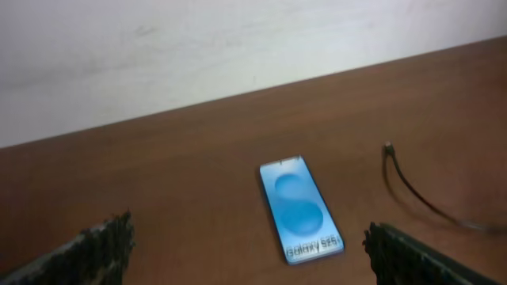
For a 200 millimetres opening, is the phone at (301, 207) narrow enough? yes
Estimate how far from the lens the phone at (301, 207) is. 354 millimetres
